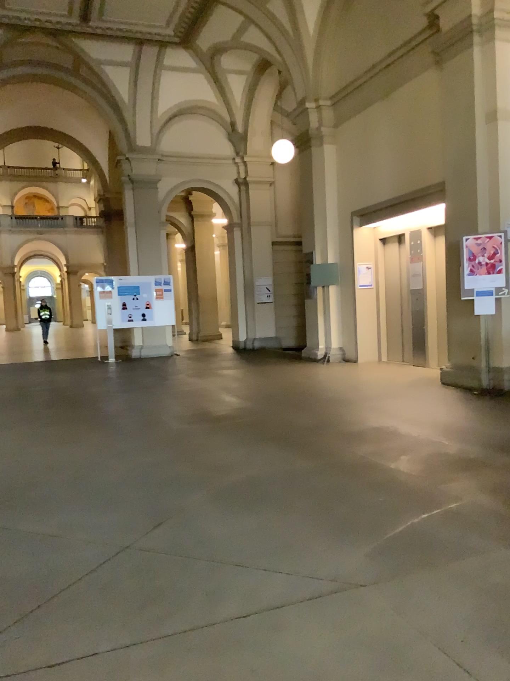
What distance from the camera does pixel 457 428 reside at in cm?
464

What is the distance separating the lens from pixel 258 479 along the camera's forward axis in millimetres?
3648

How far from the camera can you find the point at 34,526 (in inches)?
117

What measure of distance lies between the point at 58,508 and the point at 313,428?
237cm

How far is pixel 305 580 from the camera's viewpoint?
90.0 inches

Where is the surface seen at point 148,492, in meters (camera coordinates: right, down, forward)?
(-0.65, 0.98, 3.47)

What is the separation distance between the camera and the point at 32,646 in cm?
192

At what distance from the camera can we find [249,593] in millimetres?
2201

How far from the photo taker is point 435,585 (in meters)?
2.19

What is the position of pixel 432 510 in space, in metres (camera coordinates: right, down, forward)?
(0.93, 0.92, 2.93)

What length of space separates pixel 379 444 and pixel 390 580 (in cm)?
210

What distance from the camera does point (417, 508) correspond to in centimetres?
298

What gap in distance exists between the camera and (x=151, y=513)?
10.2 feet

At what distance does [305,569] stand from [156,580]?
62 centimetres

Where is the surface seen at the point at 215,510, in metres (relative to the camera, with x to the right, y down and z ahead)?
(-0.21, 0.98, 3.11)

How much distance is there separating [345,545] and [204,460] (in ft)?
5.69
